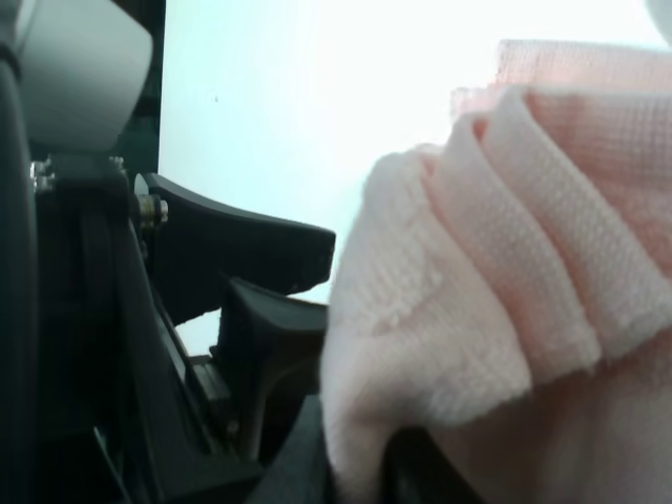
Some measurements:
The estimated depth of pixel [508, 143] from the camera is 10 centimetres.
The direct distance between pixel [168, 484] and pixel [573, 249] works out to 7 centimetres.
The picture puts pixel [573, 249] at a depth of 9 centimetres.
The estimated distance from pixel [122, 259] to pixel [496, 454] is 9 centimetres.
Along the camera's viewing axis, pixel [122, 259] is 14 centimetres out.
Between pixel [121, 194] and pixel [168, 484], the more distant from the lens is pixel [121, 194].
The distance between the lens and pixel [590, 137] is 10 centimetres.
